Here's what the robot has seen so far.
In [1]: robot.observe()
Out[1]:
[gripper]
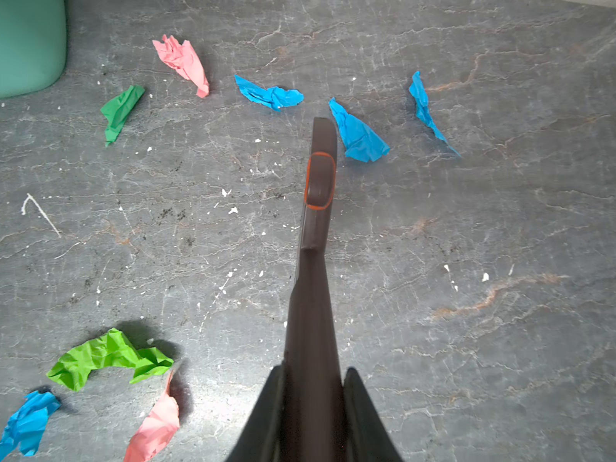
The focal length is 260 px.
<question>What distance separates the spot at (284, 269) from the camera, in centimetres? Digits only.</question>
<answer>30.9</answer>
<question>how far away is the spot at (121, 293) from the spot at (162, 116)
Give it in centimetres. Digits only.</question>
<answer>21.3</answer>
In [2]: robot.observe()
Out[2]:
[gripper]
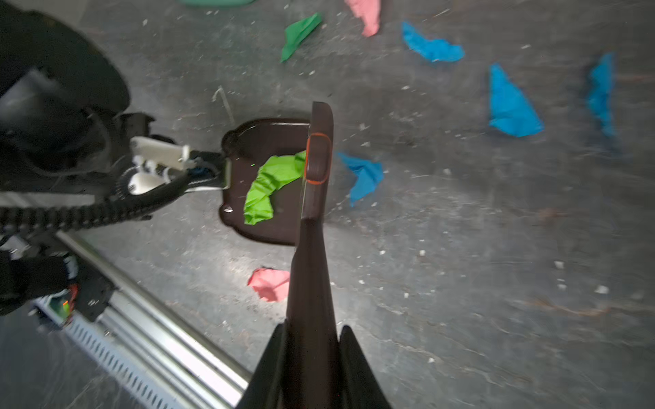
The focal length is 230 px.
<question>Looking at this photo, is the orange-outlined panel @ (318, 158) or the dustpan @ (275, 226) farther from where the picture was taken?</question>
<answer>dustpan</answer>
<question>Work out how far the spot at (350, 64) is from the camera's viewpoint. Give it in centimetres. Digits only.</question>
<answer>33.6</answer>
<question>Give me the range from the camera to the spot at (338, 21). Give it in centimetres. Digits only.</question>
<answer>34.4</answer>
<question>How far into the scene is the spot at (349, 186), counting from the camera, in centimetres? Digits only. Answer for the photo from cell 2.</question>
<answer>32.4</answer>
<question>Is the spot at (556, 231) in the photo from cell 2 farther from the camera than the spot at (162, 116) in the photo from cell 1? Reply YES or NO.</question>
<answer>NO</answer>
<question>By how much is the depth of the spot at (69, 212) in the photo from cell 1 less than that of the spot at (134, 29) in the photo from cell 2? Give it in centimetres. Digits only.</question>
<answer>9.4</answer>
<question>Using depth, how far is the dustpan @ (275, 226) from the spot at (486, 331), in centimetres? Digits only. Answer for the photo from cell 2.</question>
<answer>29.8</answer>
